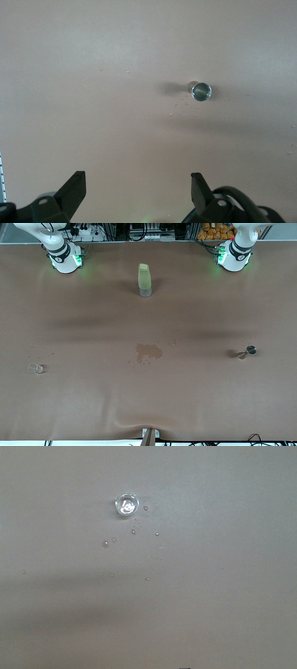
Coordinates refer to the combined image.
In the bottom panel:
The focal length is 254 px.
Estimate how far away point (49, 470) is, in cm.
59.0
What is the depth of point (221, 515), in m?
0.602
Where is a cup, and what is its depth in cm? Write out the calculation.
Location: (127, 503)
Edges: (117, 509), (138, 499)
Apparent size = sqrt((138 - 117)^2 + (509 - 499)^2) = 23 px
True size: about 5.6 cm
Depth = focal length * true size / apparent size = 254 * 5.6 / 23 = 61.8 cm
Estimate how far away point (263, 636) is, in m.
0.657
